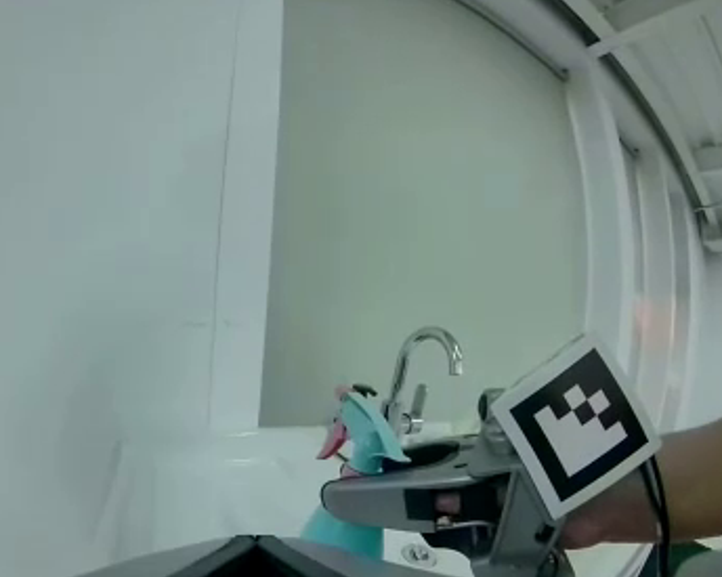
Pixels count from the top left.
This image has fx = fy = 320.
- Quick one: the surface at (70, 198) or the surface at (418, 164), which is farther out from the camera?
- the surface at (418, 164)
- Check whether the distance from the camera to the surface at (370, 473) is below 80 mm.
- no
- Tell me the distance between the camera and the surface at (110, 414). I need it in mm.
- 381 mm
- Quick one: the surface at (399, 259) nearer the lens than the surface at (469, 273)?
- yes
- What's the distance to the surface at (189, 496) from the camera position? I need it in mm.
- 310 mm
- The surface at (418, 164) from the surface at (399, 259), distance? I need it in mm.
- 302 mm
